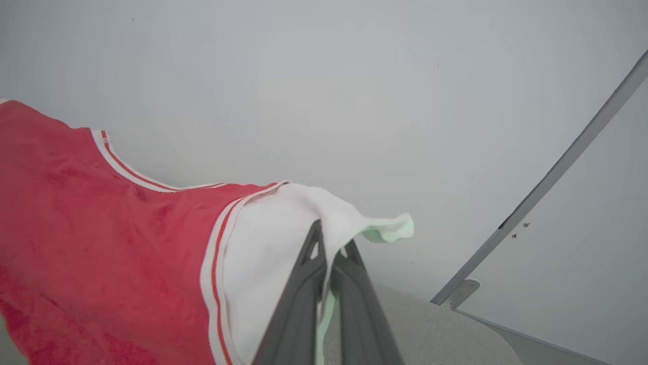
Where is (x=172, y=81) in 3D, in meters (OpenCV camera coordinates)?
(-0.298, -0.199, 0.490)

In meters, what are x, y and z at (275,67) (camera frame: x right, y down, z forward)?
(-0.081, -0.196, 0.428)

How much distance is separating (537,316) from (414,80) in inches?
29.70

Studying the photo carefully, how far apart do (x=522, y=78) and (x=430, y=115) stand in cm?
13.1

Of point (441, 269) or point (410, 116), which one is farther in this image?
point (441, 269)

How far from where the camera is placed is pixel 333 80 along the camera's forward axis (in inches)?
16.45

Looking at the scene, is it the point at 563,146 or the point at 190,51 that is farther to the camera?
the point at 190,51

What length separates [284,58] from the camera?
1.362 feet

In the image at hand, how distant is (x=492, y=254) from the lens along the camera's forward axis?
60.0 centimetres

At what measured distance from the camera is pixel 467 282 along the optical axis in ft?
2.04

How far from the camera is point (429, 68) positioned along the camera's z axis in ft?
1.22

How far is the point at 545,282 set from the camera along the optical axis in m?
0.60

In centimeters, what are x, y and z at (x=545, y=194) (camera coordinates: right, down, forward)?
(44.1, 2.5, 48.7)

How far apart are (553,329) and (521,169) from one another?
0.61 m

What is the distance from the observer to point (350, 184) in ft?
1.74

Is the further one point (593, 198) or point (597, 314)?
point (597, 314)

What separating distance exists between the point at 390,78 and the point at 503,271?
573mm

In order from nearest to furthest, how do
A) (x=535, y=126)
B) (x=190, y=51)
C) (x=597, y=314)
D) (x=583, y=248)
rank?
(x=535, y=126)
(x=190, y=51)
(x=583, y=248)
(x=597, y=314)

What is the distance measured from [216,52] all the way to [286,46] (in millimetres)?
131

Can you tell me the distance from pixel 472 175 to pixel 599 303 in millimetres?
547

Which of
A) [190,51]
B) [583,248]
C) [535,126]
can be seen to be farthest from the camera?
[583,248]

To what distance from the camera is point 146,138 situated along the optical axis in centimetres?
60.0

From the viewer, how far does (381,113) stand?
429 millimetres
